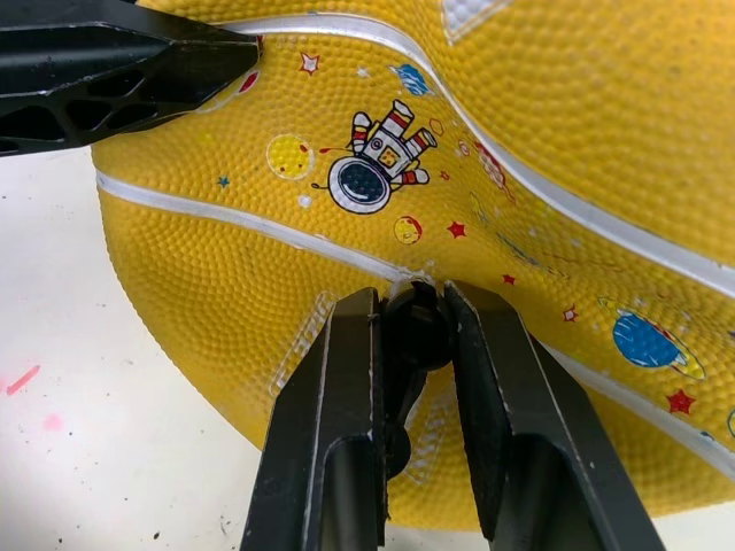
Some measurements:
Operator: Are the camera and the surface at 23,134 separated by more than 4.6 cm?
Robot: Yes
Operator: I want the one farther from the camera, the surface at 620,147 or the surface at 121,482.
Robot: The surface at 121,482
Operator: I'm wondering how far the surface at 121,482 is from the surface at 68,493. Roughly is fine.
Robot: 2 cm
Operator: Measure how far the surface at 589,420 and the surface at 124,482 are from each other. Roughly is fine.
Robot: 17 cm
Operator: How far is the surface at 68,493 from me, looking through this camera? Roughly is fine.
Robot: 17 cm
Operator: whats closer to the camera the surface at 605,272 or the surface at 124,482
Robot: The surface at 605,272
